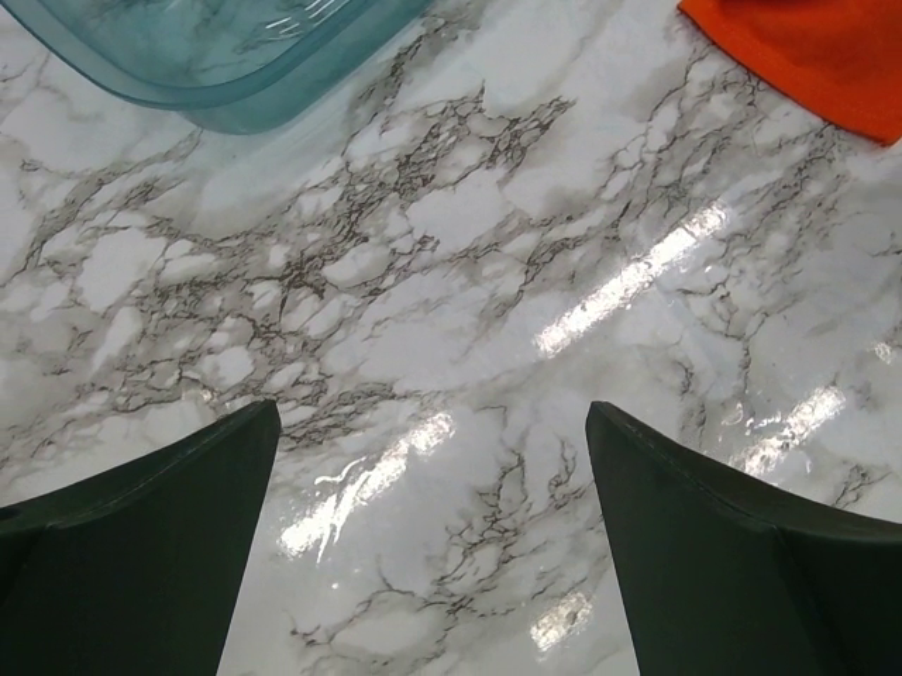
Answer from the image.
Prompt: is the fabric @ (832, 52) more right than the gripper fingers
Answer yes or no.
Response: yes

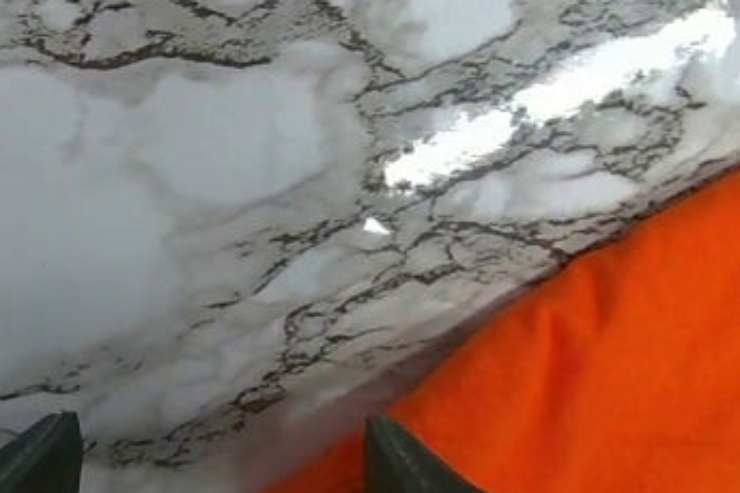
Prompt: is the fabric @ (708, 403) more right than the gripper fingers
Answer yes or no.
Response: yes

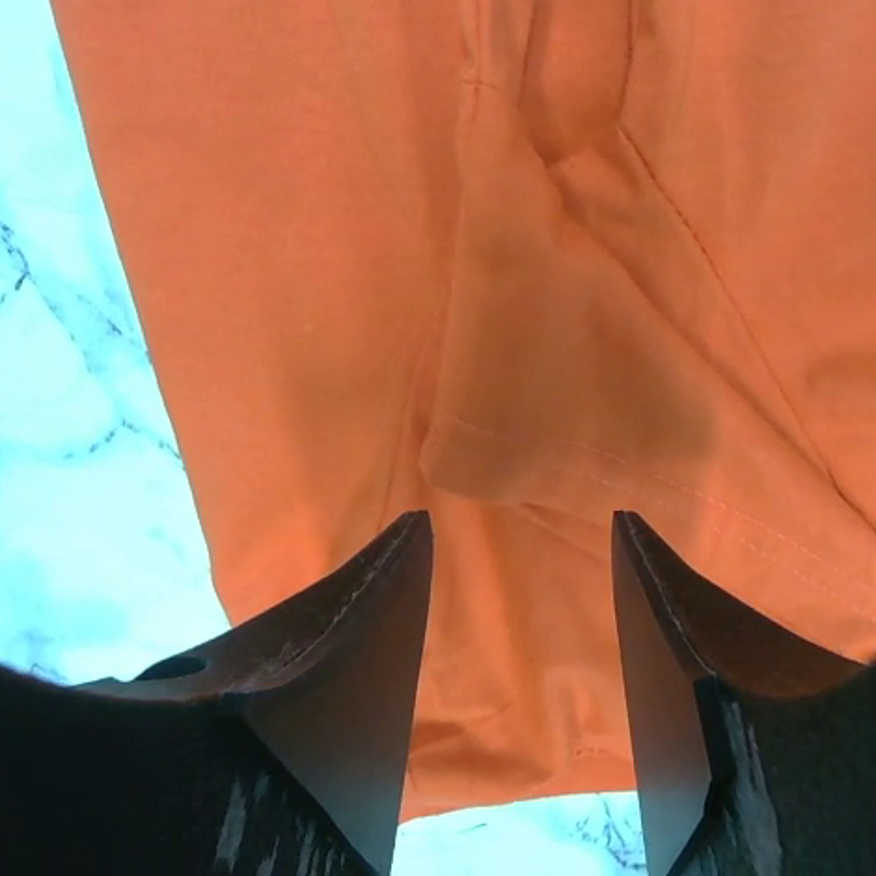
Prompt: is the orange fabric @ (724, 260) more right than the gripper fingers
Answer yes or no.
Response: yes

